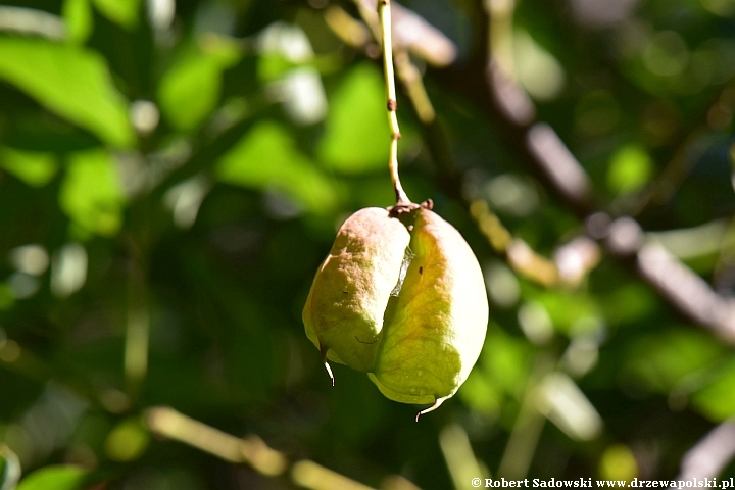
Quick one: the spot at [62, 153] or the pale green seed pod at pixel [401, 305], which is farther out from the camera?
the spot at [62, 153]
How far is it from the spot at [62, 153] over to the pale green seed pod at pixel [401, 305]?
about 13 cm
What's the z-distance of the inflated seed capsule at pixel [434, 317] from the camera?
about 21 cm
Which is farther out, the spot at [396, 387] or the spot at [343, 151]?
the spot at [343, 151]
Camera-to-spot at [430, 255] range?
about 22 cm
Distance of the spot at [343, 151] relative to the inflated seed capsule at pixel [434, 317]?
about 12 cm
